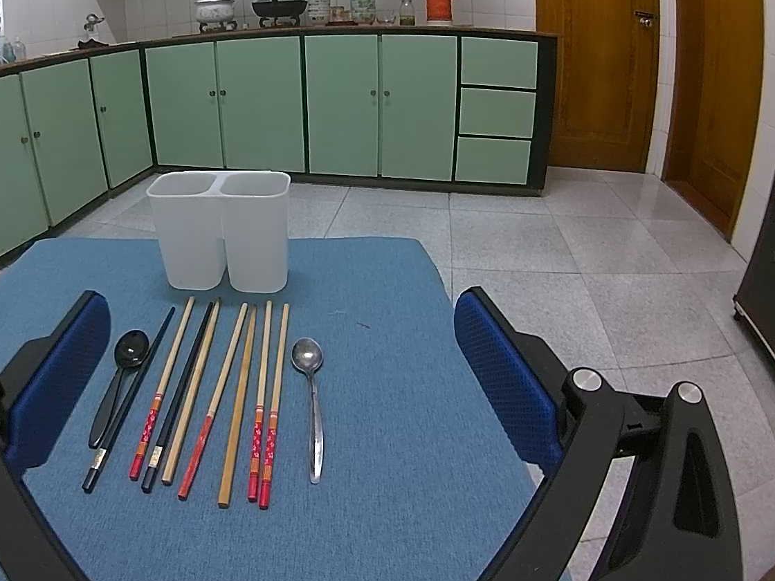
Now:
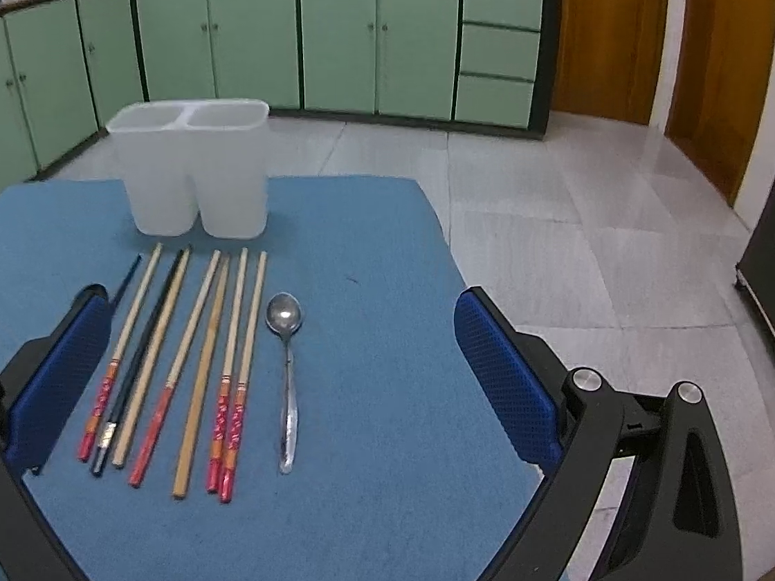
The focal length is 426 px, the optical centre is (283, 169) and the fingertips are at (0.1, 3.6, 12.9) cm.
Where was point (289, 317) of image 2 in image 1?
[311, 358]
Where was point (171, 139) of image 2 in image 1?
[204, 205]
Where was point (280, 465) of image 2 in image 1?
[310, 477]
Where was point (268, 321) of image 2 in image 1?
[293, 362]
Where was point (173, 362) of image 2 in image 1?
[212, 396]
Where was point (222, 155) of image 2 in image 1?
[251, 219]
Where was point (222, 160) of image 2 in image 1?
[251, 222]
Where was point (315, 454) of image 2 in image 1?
[338, 469]
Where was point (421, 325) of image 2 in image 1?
[426, 361]
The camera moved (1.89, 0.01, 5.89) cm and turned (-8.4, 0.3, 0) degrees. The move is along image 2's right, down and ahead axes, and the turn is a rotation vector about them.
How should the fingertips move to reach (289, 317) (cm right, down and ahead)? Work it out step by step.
In image 1: (311, 358)
Lens distortion: too large to triangulate
Depth ≈ 31.7 cm
Right of the camera ≈ 0.4 cm
Down from the camera ≈ 11.5 cm
From the fingertips = (right, down, depth) − fingertips = (0.4, 11.5, 31.7) − (0.1, 3.6, 12.9) = (0.3, 7.9, 18.8) cm
Between the fingers? no
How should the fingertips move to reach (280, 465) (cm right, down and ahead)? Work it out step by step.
In image 1: (310, 477)
Lens distortion: too large to triangulate
Depth ≈ 20.9 cm
Right of the camera ≈ -0.2 cm
Down from the camera ≈ 17.6 cm
From the fingertips = (right, down, depth) − fingertips = (-0.2, 17.6, 20.9) − (0.1, 3.6, 12.9) = (-0.3, 14.0, 8.0) cm
Between the fingers? no
